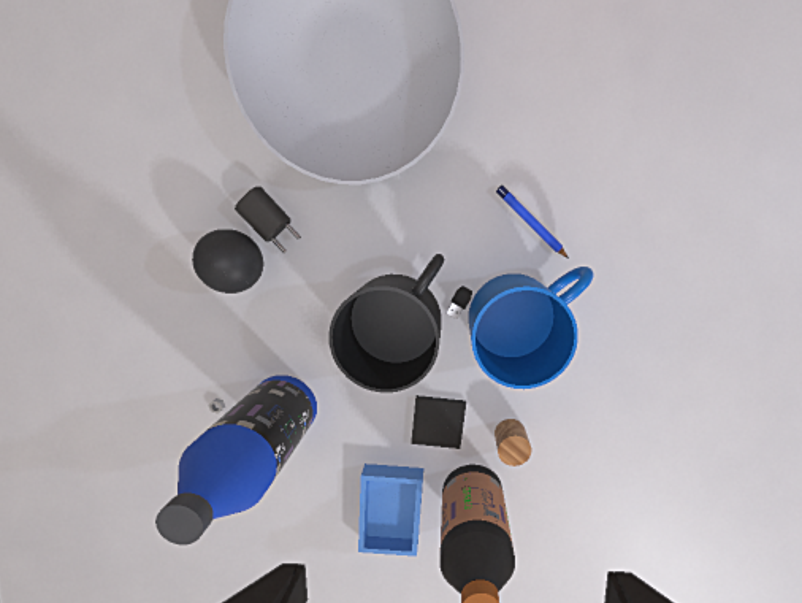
Does the hand's line of travel pass the mug located at (389, 330) at a distance of 30 mm or less? No.
Tell me the distance from the camera to the mug located at (389, 330). A rough figure will do. Around 438 mm.
Relative to the gripper, is the bottle located at (476, 540) on the left? No.
How far in front of the end effector tip, along its axis, is the bottle located at (238, 457)? A rough figure will do. Around 188 mm.
Still short of the bottle located at (476, 540) after the jaws advance 100 mm straight ahead? Yes.
Does the hand's line of travel pass the tile at a distance of 41 mm or less? No.
Tell the distance of the fingers tips to the cylinder. A rough figure will do. Around 317 mm.
